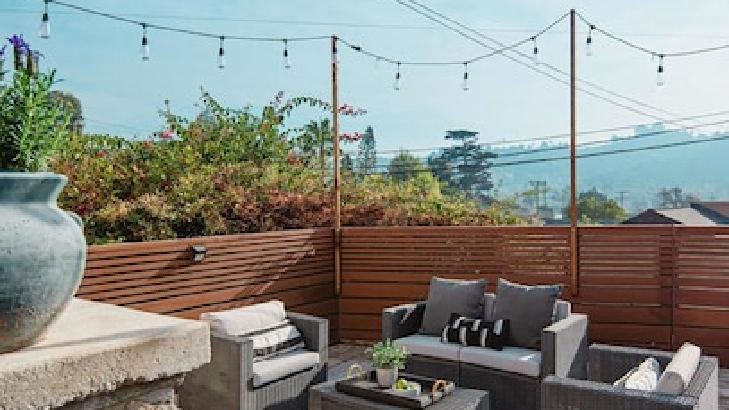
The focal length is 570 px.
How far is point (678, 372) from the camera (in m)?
2.66
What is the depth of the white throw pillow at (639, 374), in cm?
278.1
